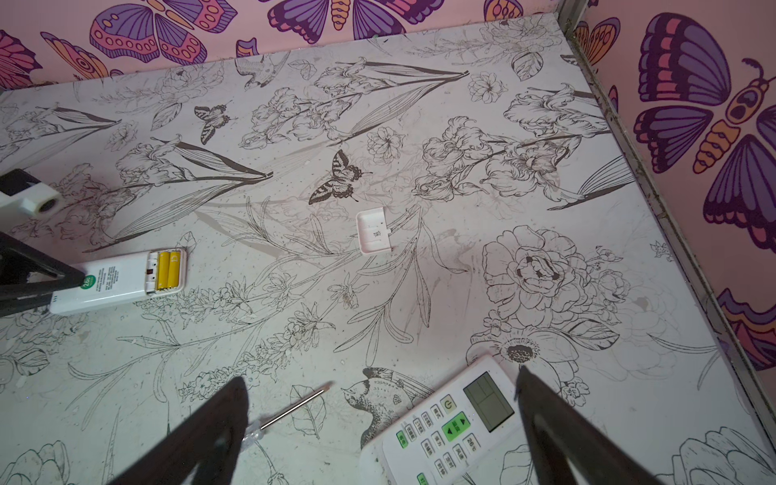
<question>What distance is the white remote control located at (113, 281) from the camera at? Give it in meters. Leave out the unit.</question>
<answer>0.325</answer>
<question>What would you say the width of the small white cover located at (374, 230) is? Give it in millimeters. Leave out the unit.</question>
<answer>37</answer>
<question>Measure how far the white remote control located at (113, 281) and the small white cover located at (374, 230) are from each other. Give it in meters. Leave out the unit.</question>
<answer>0.315</answer>
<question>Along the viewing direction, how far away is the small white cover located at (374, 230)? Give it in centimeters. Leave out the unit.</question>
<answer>33.2</answer>
